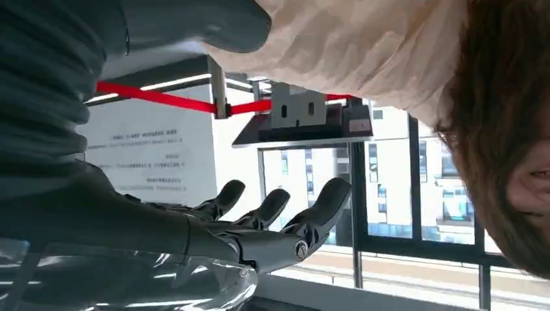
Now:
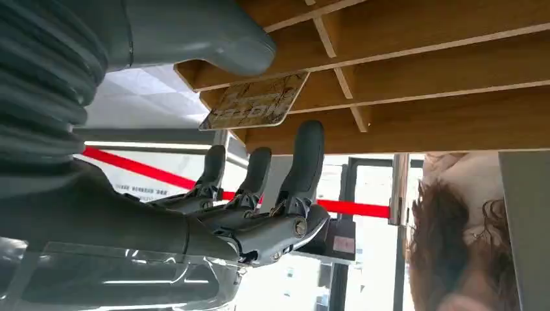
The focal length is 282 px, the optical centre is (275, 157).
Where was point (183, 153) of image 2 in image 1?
[181, 88]
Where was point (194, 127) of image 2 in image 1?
[186, 58]
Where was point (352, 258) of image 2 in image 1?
[369, 134]
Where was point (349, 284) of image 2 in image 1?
[368, 179]
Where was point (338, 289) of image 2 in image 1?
[358, 186]
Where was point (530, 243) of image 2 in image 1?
out of view
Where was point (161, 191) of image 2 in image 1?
[172, 130]
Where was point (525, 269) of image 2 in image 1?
out of view
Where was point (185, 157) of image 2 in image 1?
[184, 91]
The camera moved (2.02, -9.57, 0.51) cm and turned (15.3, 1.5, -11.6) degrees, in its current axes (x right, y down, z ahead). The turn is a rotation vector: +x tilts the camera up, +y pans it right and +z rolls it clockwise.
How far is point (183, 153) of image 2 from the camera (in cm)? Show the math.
Match in image 1: (181, 88)
Lens distortion: small
Corrected for the turn = (181, 88) rotated by (-15.3, -1.5, 11.6) degrees = (184, 146)
Shift in y = 146 - 153 = -7 px, too small to triangulate
Estimated depth ≈ 348.6 cm
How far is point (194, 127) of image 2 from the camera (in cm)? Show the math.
Match in image 1: (186, 58)
Lens distortion: small
Corrected for the turn = (186, 58) rotated by (-15.3, -1.5, 11.6) degrees = (197, 121)
Shift in y = 121 - 127 = -6 px, too small to triangulate
Estimated depth ≈ 346.4 cm
